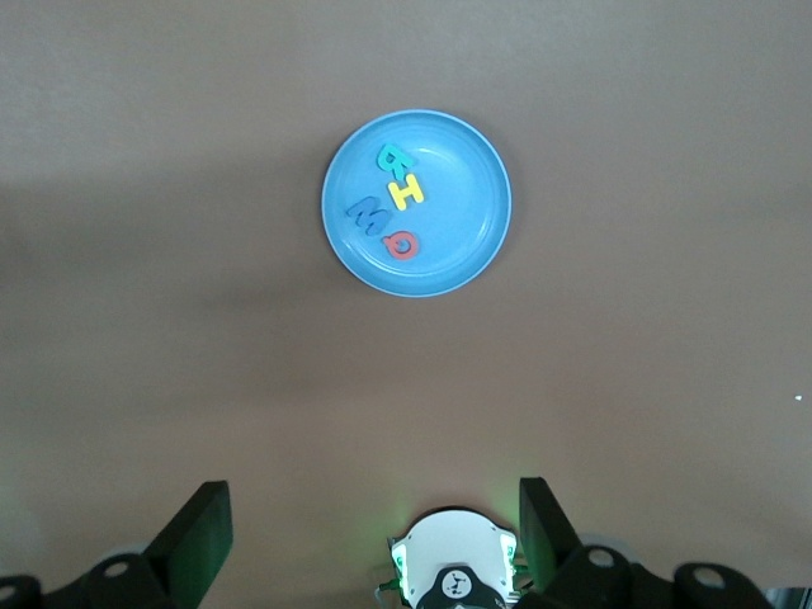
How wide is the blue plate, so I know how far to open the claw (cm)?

About 19.5 centimetres

